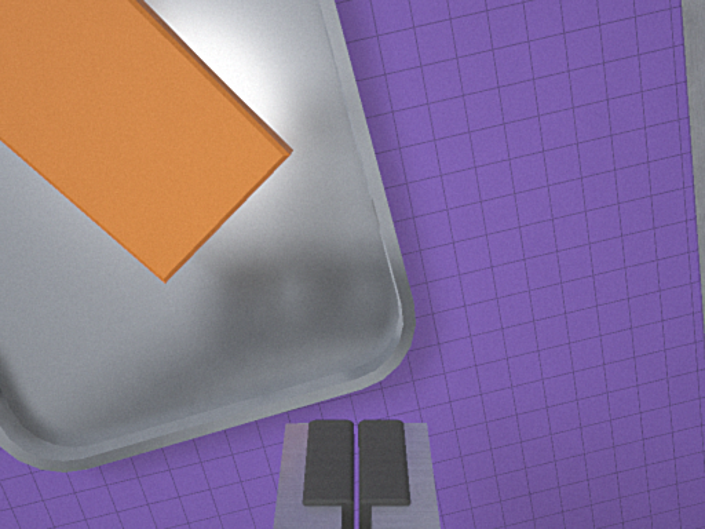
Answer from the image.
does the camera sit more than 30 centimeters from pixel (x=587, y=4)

No.

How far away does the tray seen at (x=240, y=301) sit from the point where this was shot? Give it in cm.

18.0

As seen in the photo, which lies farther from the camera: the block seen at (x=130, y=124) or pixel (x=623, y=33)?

pixel (x=623, y=33)

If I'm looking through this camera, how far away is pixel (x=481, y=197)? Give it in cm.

18.0

